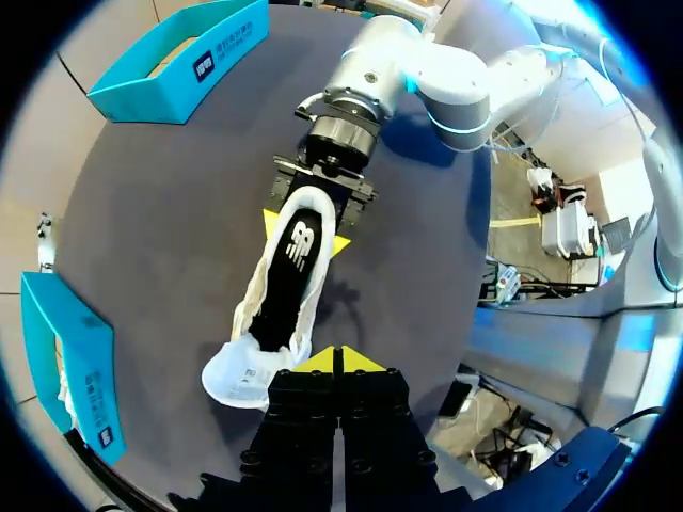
[request] the camera and the point at (203, 101) more than 5.1 inches apart?
[reply] Yes
[request] the camera and the point at (428, 207) more than 20 inches apart?
[reply] No
[request] the camera and the dark insole at (290, 267) more than 5 inches apart?
[reply] Yes
[request] the camera and the point at (364, 152) more than 6 inches apart?
[reply] Yes
[request] the camera and the point at (415, 347) more than 30 inches apart?
[reply] No
[request] the camera and the point at (221, 200) more than 7 inches apart?
[reply] Yes
[request] Check if the point at (483, 156) is closer to camera than the point at (518, 179).
[reply] Yes
